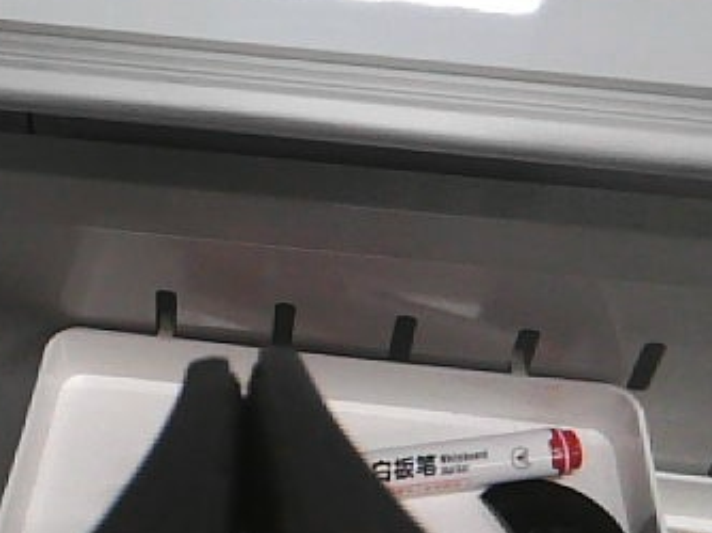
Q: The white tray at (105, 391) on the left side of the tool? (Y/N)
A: Y
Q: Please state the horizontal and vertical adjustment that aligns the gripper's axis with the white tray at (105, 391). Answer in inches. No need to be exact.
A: 2 inches left, 5 inches down
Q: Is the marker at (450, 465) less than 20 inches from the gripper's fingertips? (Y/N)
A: Y
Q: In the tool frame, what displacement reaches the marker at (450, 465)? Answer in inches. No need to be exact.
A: 3 inches right, 6 inches down, 7 inches forward
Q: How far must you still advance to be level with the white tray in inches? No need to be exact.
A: 8 inches
